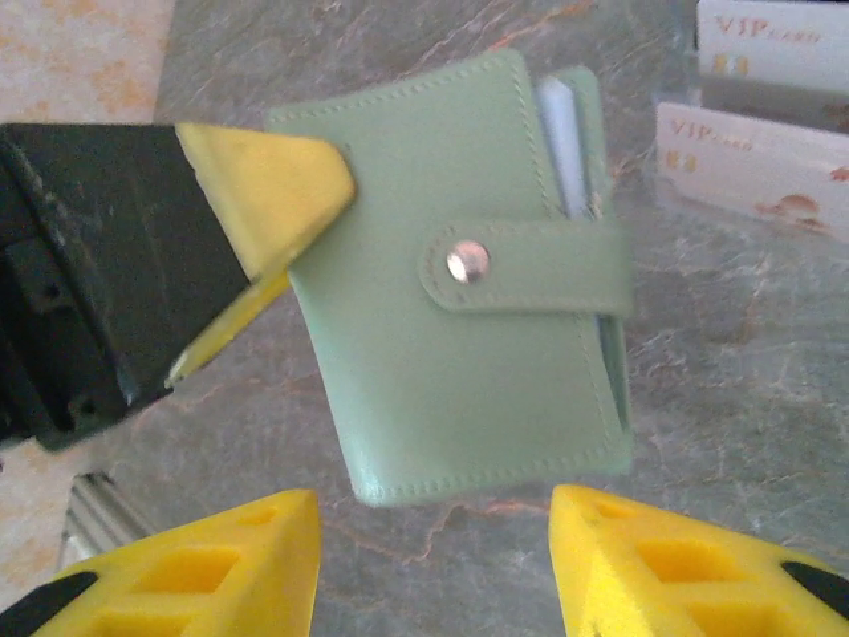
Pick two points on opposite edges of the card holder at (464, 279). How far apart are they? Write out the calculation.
Actual span ≈ 10.2 cm
Edges: (429, 73), (493, 486)
Apparent span = sqrt((493 - 429)^2 + (486 - 73)^2) = 418 px
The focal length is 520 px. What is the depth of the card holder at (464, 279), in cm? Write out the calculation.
Distance = focal length * actual span / apparent span = 520 * 10.2 / 418 = 12.7 cm
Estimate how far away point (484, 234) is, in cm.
12.1
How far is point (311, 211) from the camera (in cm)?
12.3
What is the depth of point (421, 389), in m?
0.13
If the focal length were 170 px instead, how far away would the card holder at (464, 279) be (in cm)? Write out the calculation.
Distance = focal length * actual span / apparent span = 170 * 10.2 / 418 = 4.1 cm
